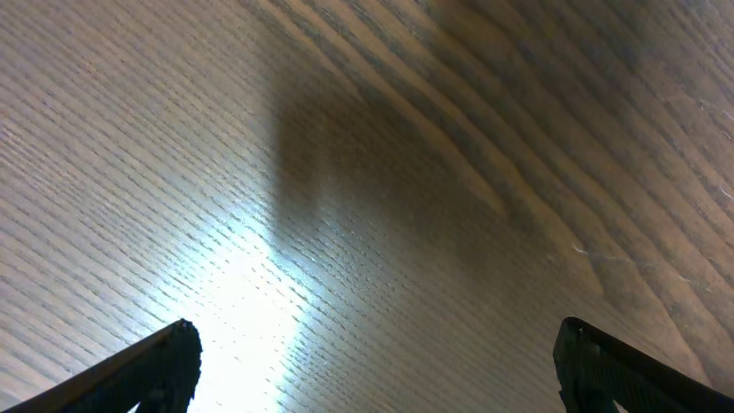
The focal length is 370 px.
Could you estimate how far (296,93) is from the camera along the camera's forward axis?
0.483ft

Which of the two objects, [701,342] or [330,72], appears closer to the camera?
[330,72]

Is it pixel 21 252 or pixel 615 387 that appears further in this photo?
pixel 21 252

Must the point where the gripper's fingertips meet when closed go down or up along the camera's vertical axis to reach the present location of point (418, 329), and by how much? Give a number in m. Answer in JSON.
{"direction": "down", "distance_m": 0.022}

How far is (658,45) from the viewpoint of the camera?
15.3cm

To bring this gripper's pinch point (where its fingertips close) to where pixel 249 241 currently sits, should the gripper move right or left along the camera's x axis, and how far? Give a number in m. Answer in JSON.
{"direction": "left", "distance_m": 0.049}

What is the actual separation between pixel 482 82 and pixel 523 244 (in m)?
0.07

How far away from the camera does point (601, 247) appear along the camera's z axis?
16.7 cm

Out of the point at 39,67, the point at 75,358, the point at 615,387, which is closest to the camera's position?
the point at 615,387

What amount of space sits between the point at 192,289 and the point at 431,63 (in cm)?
13.7

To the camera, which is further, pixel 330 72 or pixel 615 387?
pixel 330 72

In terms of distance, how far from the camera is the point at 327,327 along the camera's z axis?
0.17 metres

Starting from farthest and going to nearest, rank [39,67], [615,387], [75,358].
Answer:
[75,358] > [39,67] > [615,387]

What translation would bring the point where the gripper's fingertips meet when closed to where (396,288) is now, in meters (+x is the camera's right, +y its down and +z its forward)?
(0.013, 0.002, 0.069)

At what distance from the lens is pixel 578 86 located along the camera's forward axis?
0.15 metres

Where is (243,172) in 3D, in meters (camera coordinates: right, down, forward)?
(-0.051, -0.014, 0.151)

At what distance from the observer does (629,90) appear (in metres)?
0.15

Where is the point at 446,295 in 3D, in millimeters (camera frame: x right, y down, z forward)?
(34, 39, 166)

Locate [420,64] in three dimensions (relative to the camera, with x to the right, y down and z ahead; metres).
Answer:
(0.020, -0.057, 0.148)

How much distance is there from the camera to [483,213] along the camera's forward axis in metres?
0.16

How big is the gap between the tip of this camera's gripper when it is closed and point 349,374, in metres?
0.09

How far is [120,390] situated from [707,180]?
0.23m

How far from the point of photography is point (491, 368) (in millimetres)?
174

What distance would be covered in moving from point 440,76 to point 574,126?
0.200 ft

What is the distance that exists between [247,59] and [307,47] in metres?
0.02

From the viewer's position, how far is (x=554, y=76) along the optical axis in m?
0.15
